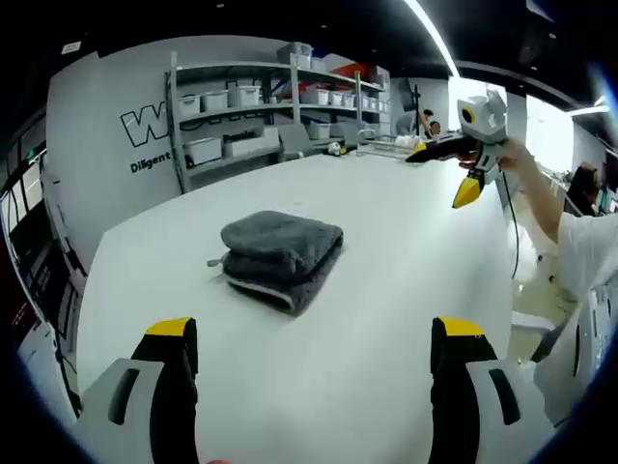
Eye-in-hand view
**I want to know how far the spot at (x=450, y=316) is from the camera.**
234 mm

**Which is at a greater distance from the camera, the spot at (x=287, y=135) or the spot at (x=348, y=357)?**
the spot at (x=287, y=135)

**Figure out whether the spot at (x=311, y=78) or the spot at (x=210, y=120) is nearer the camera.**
the spot at (x=210, y=120)

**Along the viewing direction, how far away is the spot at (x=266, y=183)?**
853 mm

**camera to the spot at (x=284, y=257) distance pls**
275 mm

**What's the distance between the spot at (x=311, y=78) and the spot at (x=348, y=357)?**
3697 mm

